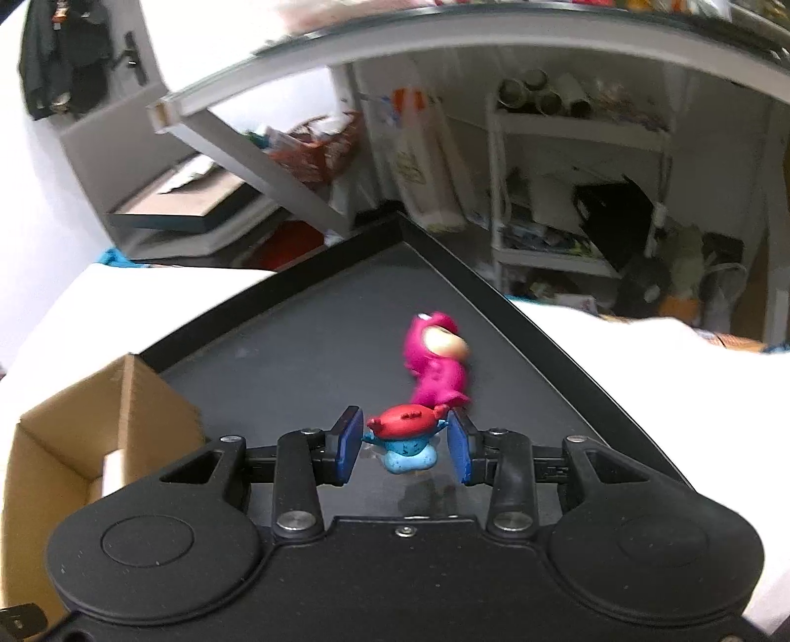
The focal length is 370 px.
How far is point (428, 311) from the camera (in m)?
0.291
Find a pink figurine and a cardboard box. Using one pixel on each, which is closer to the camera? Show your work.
Pink figurine: at (434, 350), depth ≈ 22.6 cm
Cardboard box: at (130, 426), depth ≈ 14.5 cm
Compare the depths: 14.5 < 22.6
Answer: cardboard box
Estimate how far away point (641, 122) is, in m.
0.386
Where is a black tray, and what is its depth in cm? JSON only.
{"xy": [305, 344], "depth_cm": 29.0}
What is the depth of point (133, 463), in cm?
13.3
